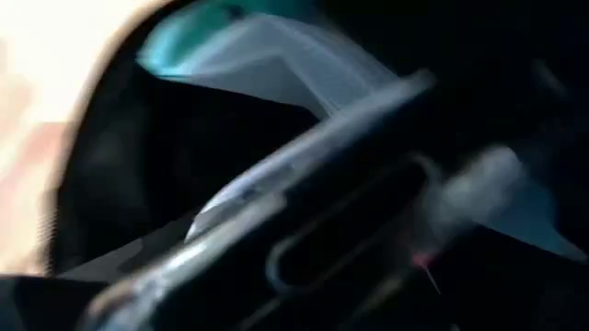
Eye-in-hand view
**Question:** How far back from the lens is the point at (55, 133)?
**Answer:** Maybe 201 millimeters.

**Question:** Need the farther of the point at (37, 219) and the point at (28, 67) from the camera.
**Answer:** That's the point at (28, 67).

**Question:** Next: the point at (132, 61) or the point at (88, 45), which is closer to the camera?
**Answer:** The point at (132, 61) sits closer.

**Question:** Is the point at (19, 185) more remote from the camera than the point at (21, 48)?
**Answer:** no

